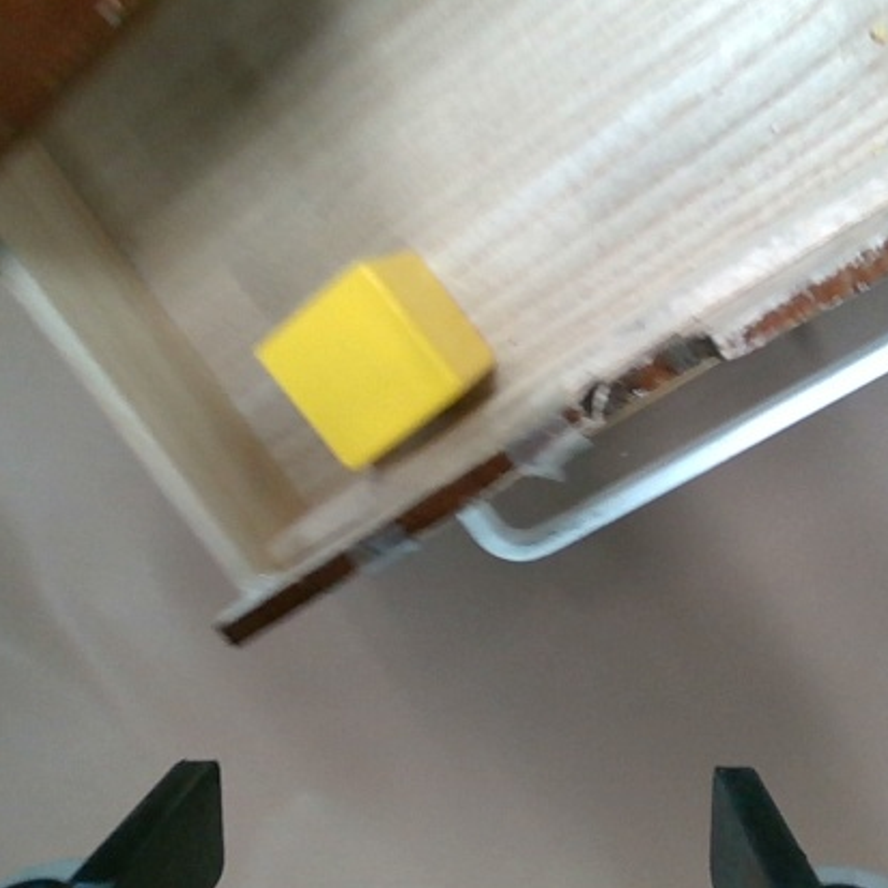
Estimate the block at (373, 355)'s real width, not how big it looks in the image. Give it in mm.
65 mm.
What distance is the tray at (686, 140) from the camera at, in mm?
266 mm.
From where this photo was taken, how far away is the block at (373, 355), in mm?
256 mm.
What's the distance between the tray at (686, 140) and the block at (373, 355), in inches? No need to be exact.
5 in.
